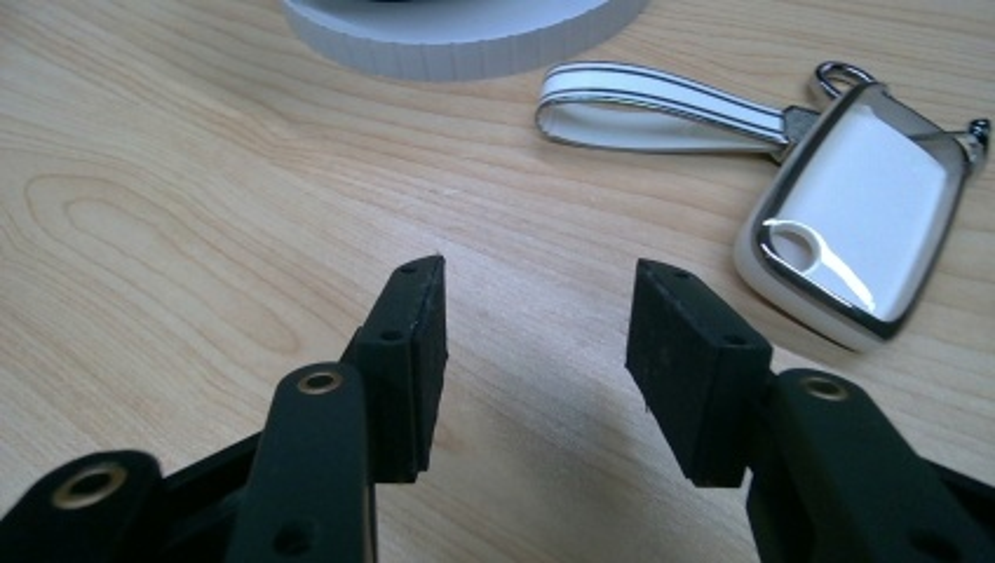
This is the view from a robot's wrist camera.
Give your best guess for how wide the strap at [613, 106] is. 2.2 cm
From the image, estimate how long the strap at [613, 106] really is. 7.2 cm
